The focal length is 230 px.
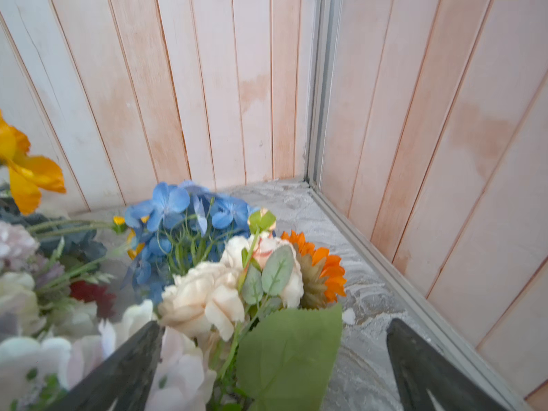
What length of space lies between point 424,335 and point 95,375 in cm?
29.2

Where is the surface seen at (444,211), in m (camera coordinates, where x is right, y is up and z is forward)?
(0.217, -0.007, 0.295)

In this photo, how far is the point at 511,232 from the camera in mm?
235

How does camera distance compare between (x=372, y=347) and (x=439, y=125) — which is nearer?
(x=372, y=347)

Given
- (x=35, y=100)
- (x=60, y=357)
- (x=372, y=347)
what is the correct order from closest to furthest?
(x=60, y=357) < (x=372, y=347) < (x=35, y=100)

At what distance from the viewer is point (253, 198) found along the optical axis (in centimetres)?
46.2

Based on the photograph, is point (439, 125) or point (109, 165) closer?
point (439, 125)

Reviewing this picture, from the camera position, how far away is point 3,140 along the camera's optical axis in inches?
5.96

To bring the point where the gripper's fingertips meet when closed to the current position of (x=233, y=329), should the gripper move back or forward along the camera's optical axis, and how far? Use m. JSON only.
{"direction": "forward", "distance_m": 0.066}

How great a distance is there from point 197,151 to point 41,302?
357mm

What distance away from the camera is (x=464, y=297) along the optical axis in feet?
0.950

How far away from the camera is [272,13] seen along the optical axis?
40.5 cm

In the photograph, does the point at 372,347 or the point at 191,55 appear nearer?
the point at 372,347

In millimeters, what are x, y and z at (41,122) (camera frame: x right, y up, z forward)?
(-386, 130, 374)

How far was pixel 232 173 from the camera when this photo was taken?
1.711ft

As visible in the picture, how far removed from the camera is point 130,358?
7.1 centimetres

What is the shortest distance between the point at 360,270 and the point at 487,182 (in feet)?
0.549

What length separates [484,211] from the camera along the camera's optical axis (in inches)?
9.97

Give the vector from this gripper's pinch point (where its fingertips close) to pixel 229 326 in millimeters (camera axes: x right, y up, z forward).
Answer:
(-29, -28, 62)

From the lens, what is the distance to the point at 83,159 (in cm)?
41.7

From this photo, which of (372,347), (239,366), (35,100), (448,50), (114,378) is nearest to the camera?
(114,378)

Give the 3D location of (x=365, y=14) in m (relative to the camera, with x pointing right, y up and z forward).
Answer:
(0.141, 0.276, 0.349)

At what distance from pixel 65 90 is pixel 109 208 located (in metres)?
0.202

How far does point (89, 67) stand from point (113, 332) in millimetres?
426

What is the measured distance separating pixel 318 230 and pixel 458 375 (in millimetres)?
315

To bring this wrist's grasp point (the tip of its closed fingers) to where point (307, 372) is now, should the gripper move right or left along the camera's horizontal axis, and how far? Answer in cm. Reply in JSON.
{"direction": "right", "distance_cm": 2.4}

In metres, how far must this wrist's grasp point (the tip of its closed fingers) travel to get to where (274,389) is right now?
0.089
